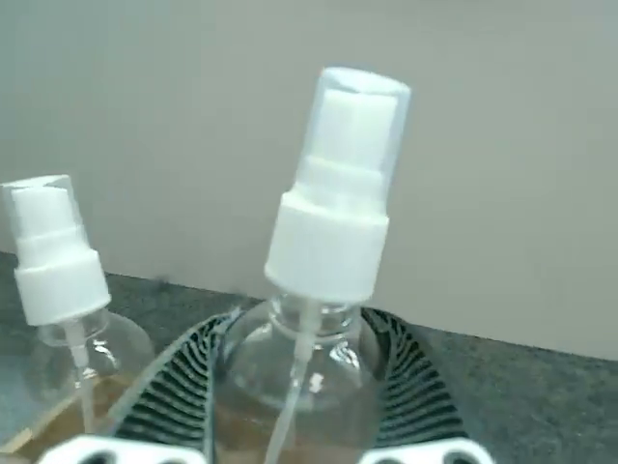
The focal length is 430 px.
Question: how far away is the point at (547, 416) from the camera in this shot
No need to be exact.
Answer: 23 centimeters

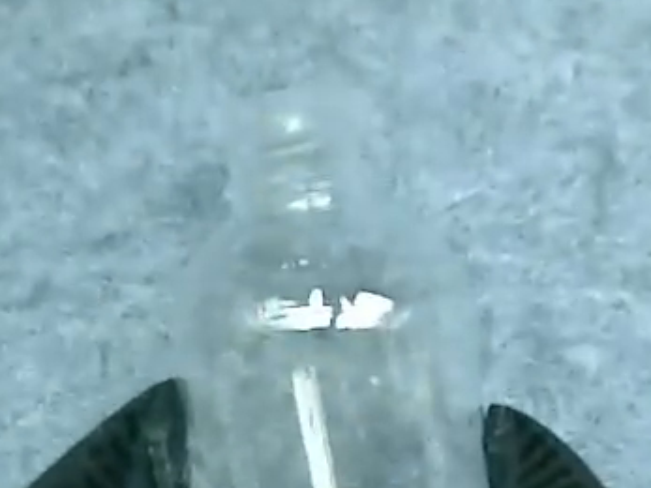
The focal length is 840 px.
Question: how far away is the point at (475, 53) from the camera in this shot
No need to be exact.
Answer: 13 centimeters

